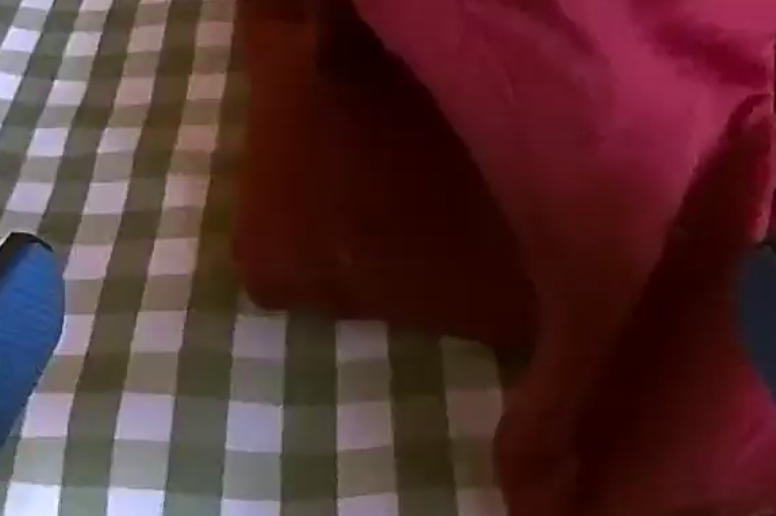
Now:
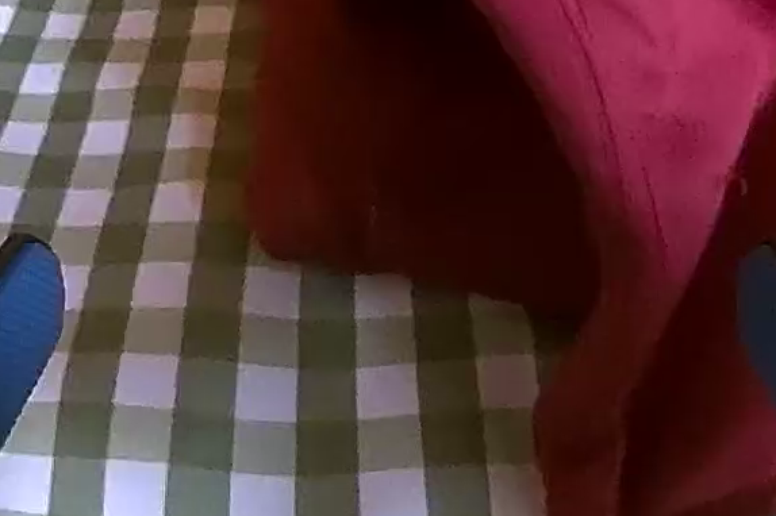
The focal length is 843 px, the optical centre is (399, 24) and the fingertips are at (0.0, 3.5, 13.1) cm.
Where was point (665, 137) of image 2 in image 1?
[604, 192]
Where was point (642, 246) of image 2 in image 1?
[581, 292]
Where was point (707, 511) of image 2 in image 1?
out of view
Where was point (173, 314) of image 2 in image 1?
[169, 357]
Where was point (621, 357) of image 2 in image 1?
[565, 392]
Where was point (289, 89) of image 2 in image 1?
[274, 150]
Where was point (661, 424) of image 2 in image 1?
[609, 452]
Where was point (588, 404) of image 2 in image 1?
[537, 435]
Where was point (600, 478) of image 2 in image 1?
[554, 501]
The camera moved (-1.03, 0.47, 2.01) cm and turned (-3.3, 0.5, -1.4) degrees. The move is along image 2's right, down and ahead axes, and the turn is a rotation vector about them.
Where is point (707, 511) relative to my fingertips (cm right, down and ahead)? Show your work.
Match in image 1: out of view, so can't triangulate
Depth ≈ 14.1 cm
Right of the camera ≈ 6.2 cm
Down from the camera ≈ 9.8 cm
Offset = (right, down, depth) - fingertips = (6.2, 9.8, 14.1) - (0.0, 3.5, 13.1) = (6.2, 6.3, 1.0) cm
Would closing now pinch that exact spot? no
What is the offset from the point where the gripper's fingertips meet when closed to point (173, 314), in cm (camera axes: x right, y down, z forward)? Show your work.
Match in image 1: (169, 357)
Lens distortion: too large to triangulate
Depth ≈ 20.4 cm
Right of the camera ≈ -5.9 cm
Down from the camera ≈ 7.5 cm
Offset = (right, down, depth) - fingertips = (-5.9, 7.5, 20.4) - (0.0, 3.5, 13.1) = (-5.9, 4.0, 7.3) cm
Would closing now pinch that exact spot? no
